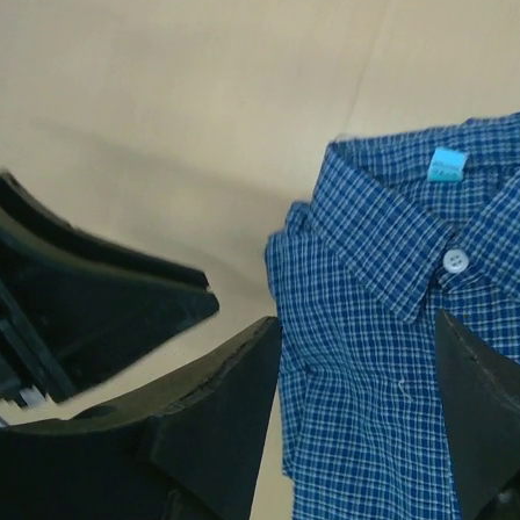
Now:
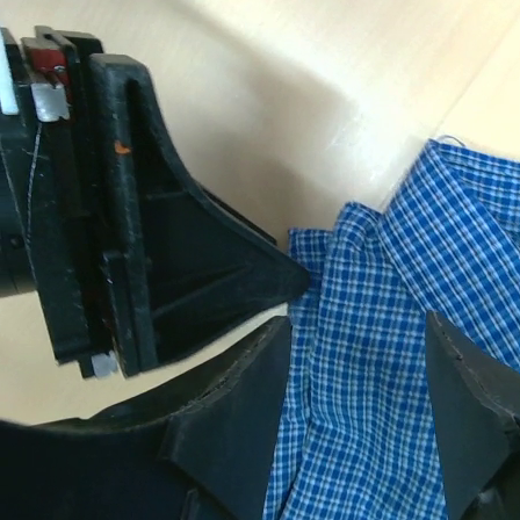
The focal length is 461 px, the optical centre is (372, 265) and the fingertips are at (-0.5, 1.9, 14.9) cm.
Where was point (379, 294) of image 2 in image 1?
[321, 265]
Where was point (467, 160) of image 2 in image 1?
[360, 147]
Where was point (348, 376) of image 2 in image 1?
[318, 332]
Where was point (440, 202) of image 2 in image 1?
[342, 185]
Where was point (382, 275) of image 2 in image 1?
[320, 251]
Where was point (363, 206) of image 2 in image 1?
[302, 202]
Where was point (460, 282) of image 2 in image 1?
[366, 236]
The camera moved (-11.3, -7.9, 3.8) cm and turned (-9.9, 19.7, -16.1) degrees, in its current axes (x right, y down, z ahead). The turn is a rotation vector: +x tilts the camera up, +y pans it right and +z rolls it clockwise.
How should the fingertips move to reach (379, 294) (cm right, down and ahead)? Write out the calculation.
Match in image 1: (321, 265)
Lens distortion: small
Without the rotation = (321, 265) rotated by (9.9, -19.7, 16.1) degrees = (161, 140)
Shift in x = 161 - 379 = -218 px
Pixels from centre = 161 - 372 = -211 px
Depth = (focal length · move right - pixels from centre · move ahead) / shift = (461 · (-11.3) - (-211) · 3.8) / (-218) = (-5209.3 - (-801.8)) / (-218) = -4407.5 / (-218) = 20.2 cm
Right of the camera = (x - centre x) · depth / focal length = (379 - 372) · 20.2 / 461 = 0.3 cm
Down from the camera = (y - centre y) · depth / focal length = (294 - 265) · 20.2 / 461 = 1.3 cm
Offset = (right, down, depth) - fingertips = (0.3, 1.3, 20.2) - (-0.5, 1.9, 14.9) = (0.8, -0.6, 5.3) cm
Between the fingers? no
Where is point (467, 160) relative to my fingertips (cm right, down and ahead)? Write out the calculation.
Match in image 1: (360, 147)
Lens distortion: small
Without the rotation = (360, 147) rotated by (9.9, -19.7, 16.1) degrees = (240, 25)
Shift in x = 240 - 467 = -227 px
Pixels from centre = 240 - 372 = -132 px
Depth = (focal length · move right - pixels from centre · move ahead) / shift = (461 · (-11.3) - (-132) · 3.8) / (-227) = (-5209.3 - (-501.6)) / (-227) = -4707.7 / (-227) = 20.7 cm
Right of the camera = (x - centre x) · depth / focal length = (467 - 372) · 20.7 / 461 = 4.3 cm
Down from the camera = (y - centre y) · depth / focal length = (160 - 265) · 20.7 / 461 = -4.7 cm
Offset = (right, down, depth) - fingertips = (4.3, -4.7, 20.7) - (-0.5, 1.9, 14.9) = (4.8, -6.6, 5.8) cm
Between the fingers? no
